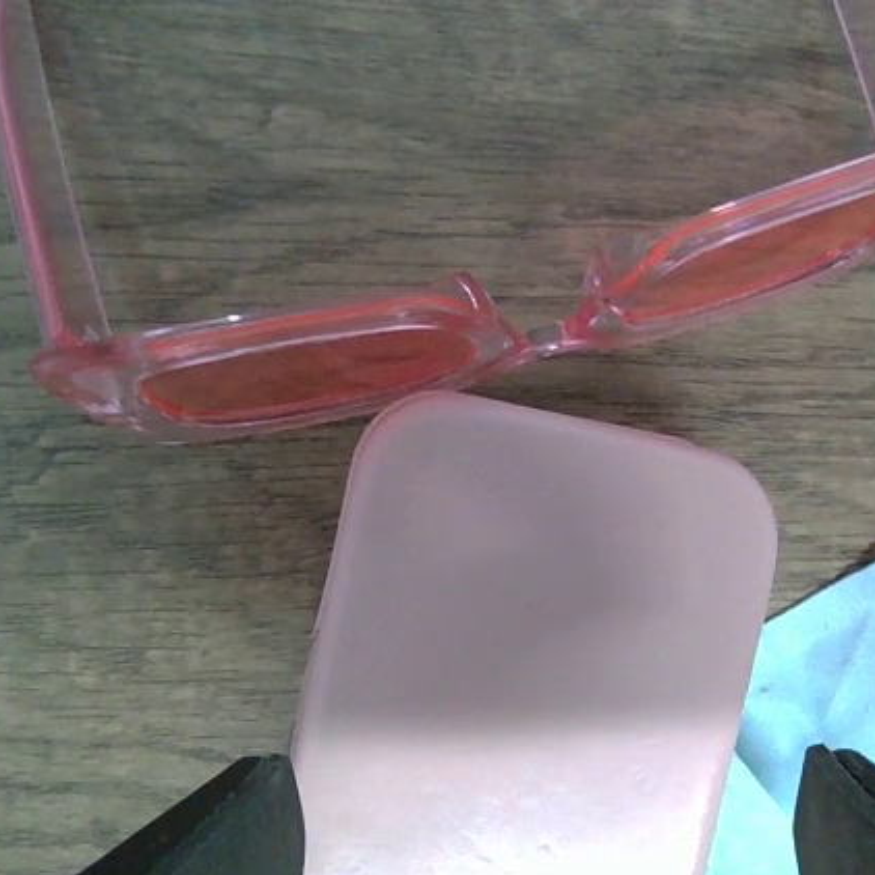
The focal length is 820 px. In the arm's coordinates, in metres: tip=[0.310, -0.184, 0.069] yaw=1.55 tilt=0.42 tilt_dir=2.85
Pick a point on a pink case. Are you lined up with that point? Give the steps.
Pink case: at (538, 706)
Spot straight below the gripper: (526, 722)
Error right in the image ~ 0.002 m
Error up in the image ~ 0.002 m
Image right, in the arm's axes = (cos(yaw), sin(yaw)) = (cos(1.55), sin(1.55)) = (0.021, 1.000)
Image up, in the arm's axes = (-sin(yaw), cos(yaw)) = (-1.000, 0.021)
Move = error right * image right + error up * image up = 0.002 * (0.021, 1.000) + 0.002 * (-1.000, 0.021) = (-0.002, 0.002) m
New position = tip + move = (0.310, -0.184) + (-0.002, 0.002) = (0.308, -0.182) m
Distance to move = sqrt((-0.002)**2 + 0.002**2) = 0.003 m
Lined up (within 0.02 m)? 0.003 < 0.02, so yes
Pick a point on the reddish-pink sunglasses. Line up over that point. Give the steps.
Reddish-pink sunglasses: at (496, 343)
Spot straight below the gripper: (526, 722)
Error right in the image ~ -0.003 m
Error up in the image ~ 0.059 m
Image right, in the arm's axes = (cos(yaw), sin(yaw)) = (cos(1.55), sin(1.55)) = (0.021, 1.000)
Image up, in the arm's axes = (-sin(yaw), cos(yaw)) = (-1.000, 0.021)
Move = error right * image right + error up * image up = -0.003 * (0.021, 1.000) + 0.059 * (-1.000, 0.021) = (-0.059, -0.002) m
New position = tip + move = (0.310, -0.184) + (-0.059, -0.002) = (0.251, -0.186) m
Distance to move = sqrt((-0.059)**2 + (-0.002)**2) = 0.059 m
Lined up before moving (within 0.02 m)? 0.059 >= 0.02, so no
